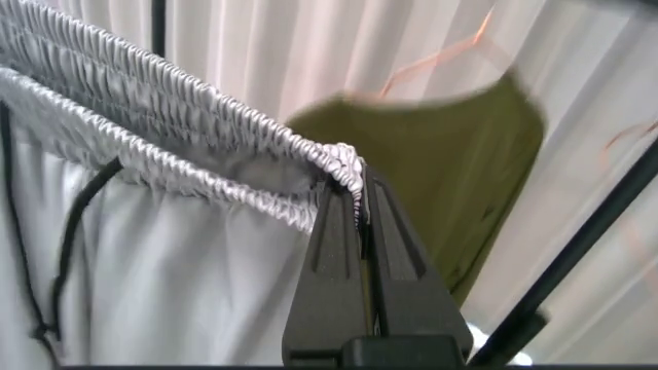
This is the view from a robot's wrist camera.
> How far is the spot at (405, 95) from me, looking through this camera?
1.145 metres.
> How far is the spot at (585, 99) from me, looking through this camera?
0.935 metres.
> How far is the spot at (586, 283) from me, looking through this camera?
1.113 metres.
